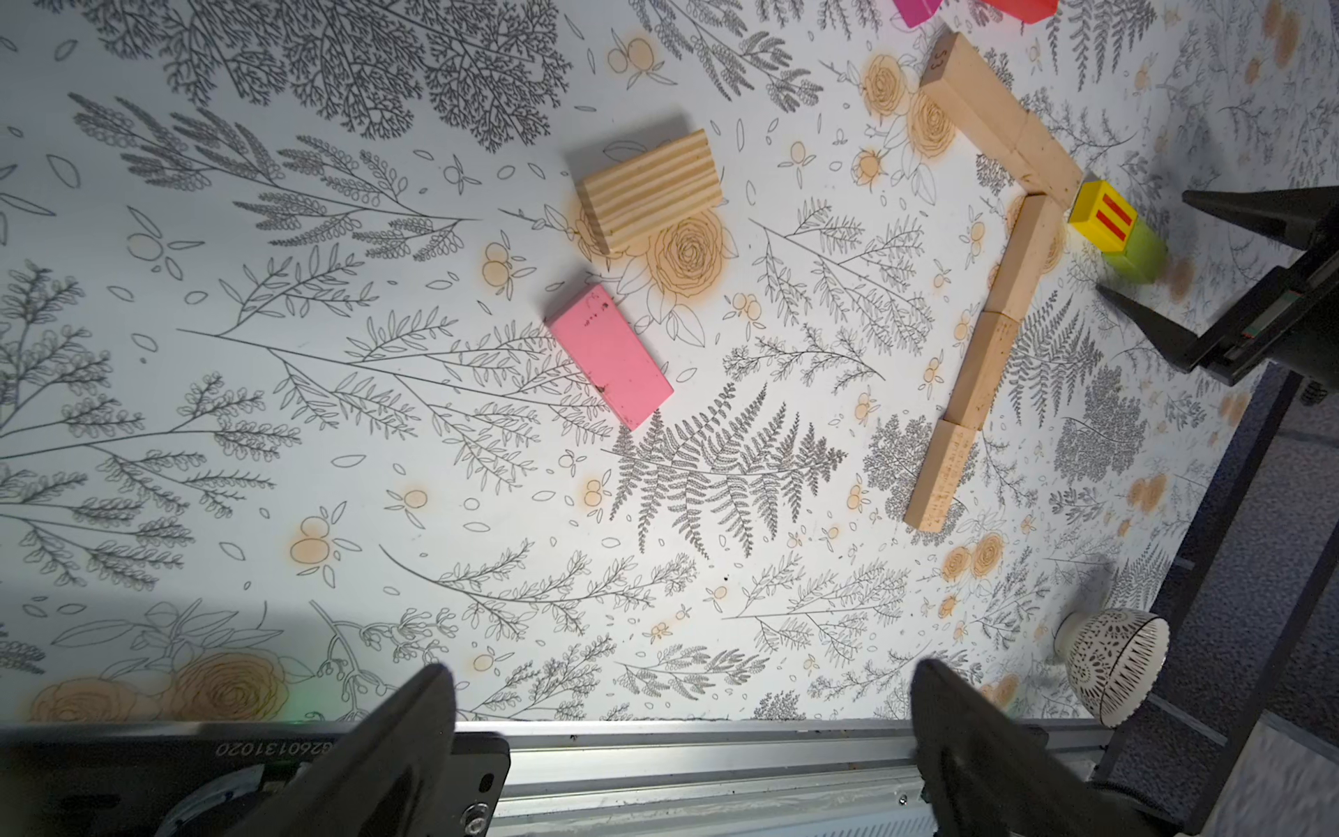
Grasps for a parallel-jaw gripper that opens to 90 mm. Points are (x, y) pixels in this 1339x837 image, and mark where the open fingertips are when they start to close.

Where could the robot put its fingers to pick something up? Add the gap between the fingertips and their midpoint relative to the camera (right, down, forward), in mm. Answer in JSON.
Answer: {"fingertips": [[625, 130], [667, 253]], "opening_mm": 51, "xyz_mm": [-13, -93, 211]}

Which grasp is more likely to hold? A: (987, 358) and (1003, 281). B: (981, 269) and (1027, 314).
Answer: B

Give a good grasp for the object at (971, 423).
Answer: [[1006, 212], [1048, 108]]

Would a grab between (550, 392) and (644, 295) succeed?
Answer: Yes

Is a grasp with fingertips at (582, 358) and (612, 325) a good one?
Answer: No

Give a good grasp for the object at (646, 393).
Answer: [[566, 394], [649, 320]]

